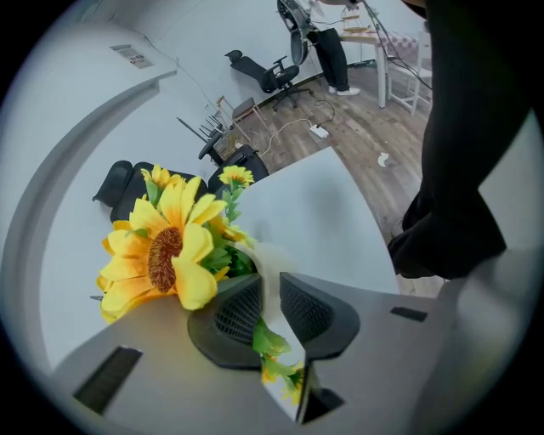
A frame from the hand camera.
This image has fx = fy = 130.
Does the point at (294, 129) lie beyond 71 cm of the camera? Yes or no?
Yes.
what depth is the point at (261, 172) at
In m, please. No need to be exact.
0.67 m.
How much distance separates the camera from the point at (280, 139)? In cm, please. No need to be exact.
136 cm.
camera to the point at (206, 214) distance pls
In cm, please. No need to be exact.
8 cm.
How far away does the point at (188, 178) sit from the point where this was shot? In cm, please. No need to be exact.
79 cm.
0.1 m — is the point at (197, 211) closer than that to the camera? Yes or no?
Yes.
